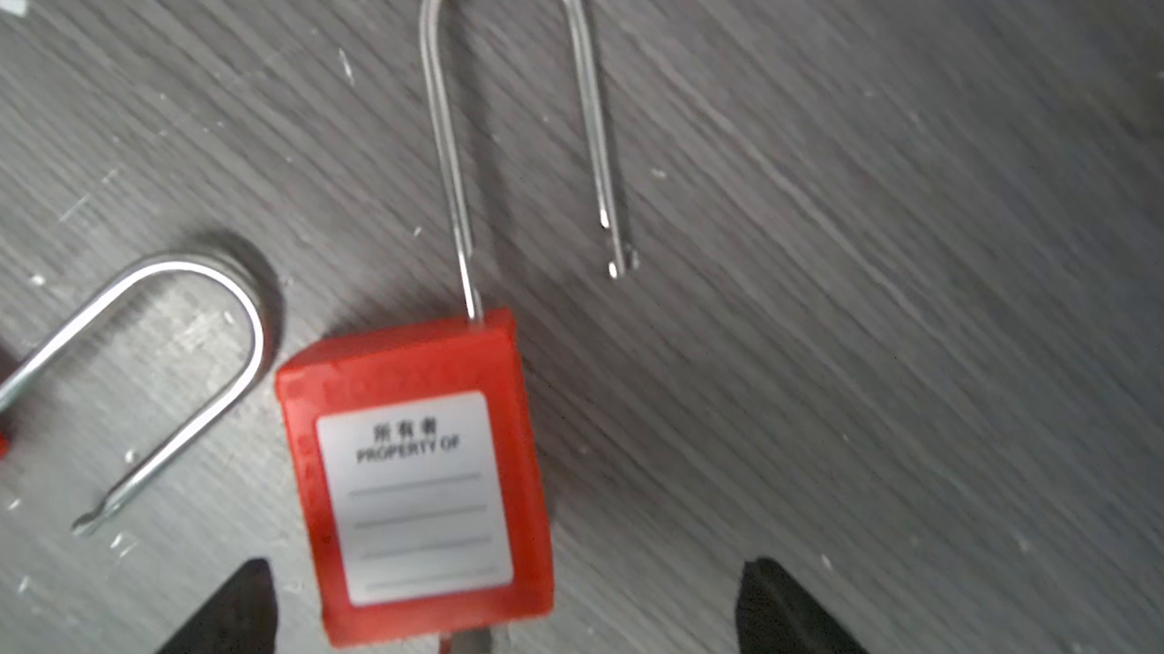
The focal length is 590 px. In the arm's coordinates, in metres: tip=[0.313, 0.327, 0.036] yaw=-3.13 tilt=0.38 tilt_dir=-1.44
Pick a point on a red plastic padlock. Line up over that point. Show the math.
Red plastic padlock: at (428, 485)
Spot straight below the gripper: (509, 578)
Gap right in the image: about -0.013 m
Gap up in the image: about 0.015 m
Image right, in the arm's axes = (cos(yaw), sin(yaw)) = (cos(-3.13), sin(-3.13)) = (-1.000, -0.012)
Image up, in the arm's axes = (-sin(yaw), cos(yaw)) = (0.012, -1.000)
Move = gap right * image right + gap up * image up = -0.013 * (-1.000, -0.012) + 0.015 * (0.012, -1.000) = (0.013, -0.015) m
Target = tip + move = (0.313, 0.327) + (0.013, -0.015) = (0.326, 0.312) m
Length of the move = sqrt(0.013^2 + (-0.015)^2) = 0.01985 m
Lined up before the move (within 0.02 m)? 0.01985 < 0.02, so yes
